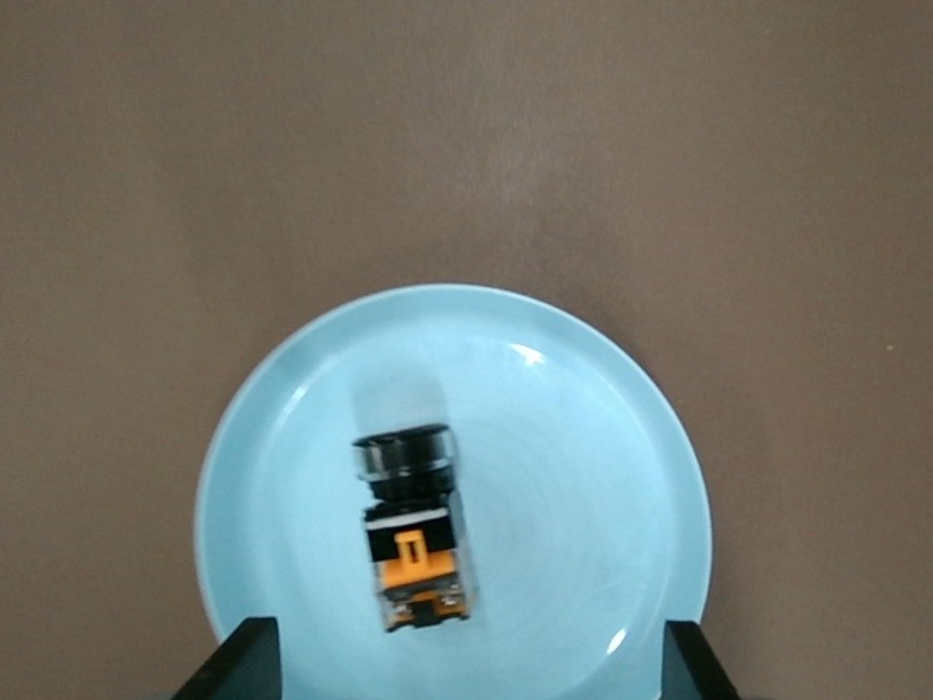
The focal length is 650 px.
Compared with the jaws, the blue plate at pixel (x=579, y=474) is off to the right.
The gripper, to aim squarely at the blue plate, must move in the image up.
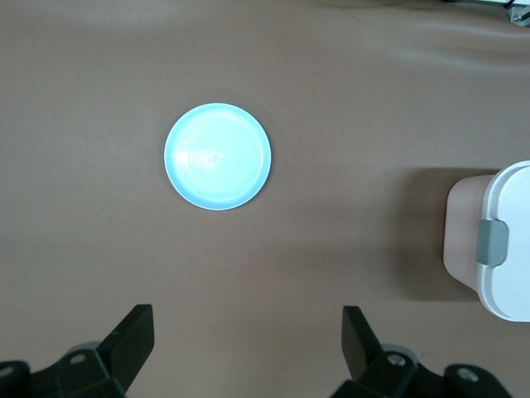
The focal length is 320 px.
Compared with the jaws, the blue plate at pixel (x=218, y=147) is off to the left.
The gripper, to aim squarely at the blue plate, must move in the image up.
